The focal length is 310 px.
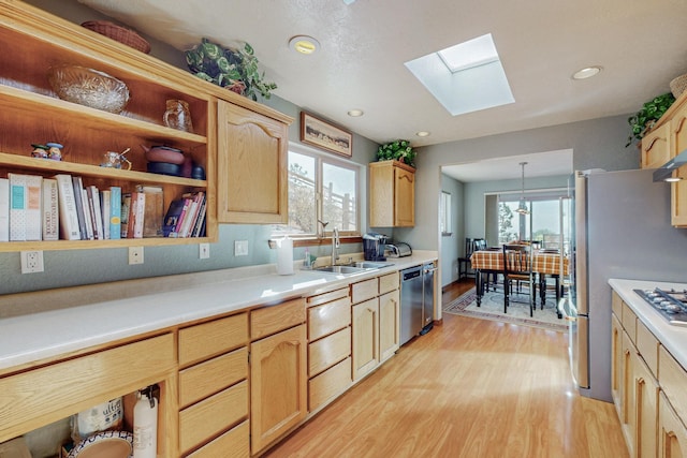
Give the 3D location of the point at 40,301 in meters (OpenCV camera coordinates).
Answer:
(-1.28, 0.31, 1.29)

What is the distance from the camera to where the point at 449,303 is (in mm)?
4926

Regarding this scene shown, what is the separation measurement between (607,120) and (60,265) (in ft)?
13.9

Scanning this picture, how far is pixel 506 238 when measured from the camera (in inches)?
282

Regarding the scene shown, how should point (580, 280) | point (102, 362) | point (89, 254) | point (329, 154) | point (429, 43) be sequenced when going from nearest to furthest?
point (102, 362)
point (89, 254)
point (429, 43)
point (580, 280)
point (329, 154)

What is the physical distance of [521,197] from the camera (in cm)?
688

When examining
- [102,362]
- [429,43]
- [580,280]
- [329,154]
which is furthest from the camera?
[329,154]

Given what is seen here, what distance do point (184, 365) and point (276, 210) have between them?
1049 mm

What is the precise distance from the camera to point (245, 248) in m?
2.21

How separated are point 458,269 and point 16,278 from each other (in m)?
7.10

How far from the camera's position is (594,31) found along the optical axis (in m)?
1.66

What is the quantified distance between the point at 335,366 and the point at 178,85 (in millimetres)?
1938

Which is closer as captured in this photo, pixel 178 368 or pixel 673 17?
pixel 178 368

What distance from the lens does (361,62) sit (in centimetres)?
198

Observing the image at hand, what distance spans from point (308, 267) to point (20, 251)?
1772mm

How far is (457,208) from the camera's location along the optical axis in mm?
7125

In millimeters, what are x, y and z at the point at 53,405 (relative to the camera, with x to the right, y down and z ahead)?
(-903, 551, 949)

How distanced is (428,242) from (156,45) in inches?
130

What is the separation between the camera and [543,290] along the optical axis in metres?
4.62

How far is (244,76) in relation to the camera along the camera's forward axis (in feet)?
6.01

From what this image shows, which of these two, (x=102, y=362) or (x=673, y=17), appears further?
(x=673, y=17)

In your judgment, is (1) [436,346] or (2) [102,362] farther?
(1) [436,346]

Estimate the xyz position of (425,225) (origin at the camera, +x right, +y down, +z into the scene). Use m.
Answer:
(1.06, -0.04, 3.96)
